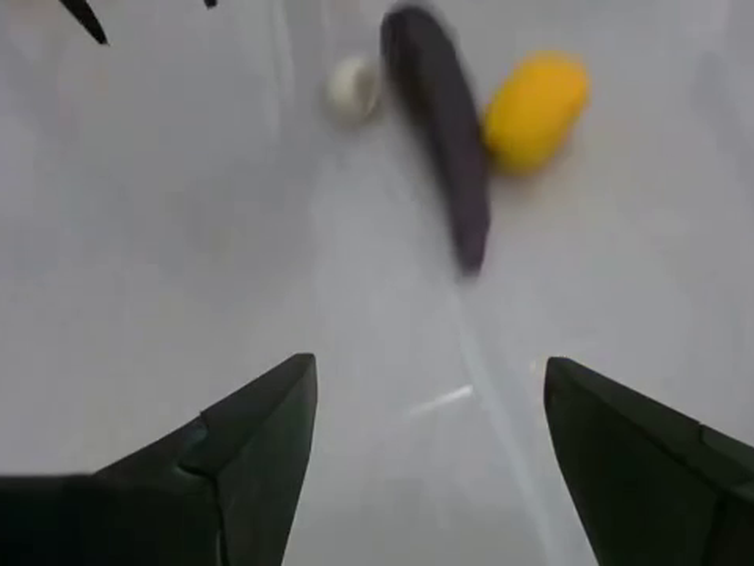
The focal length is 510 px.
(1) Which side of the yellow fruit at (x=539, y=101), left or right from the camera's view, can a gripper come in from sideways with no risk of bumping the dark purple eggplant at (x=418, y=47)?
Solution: right
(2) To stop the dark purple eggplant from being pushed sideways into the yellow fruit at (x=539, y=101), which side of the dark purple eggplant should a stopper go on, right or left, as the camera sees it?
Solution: right
